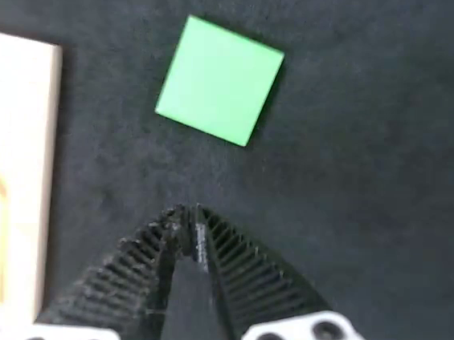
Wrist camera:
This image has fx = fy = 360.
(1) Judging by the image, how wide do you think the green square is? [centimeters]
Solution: 3.7
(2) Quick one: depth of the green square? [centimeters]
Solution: 13.2
